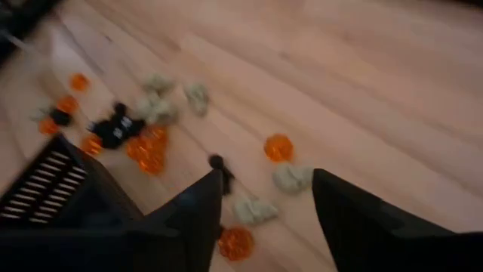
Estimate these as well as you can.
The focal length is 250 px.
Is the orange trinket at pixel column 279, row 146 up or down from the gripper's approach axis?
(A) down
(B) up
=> A
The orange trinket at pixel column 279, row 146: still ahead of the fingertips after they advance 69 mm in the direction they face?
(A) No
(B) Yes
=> B
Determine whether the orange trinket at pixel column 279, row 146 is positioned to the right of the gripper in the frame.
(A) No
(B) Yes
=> B
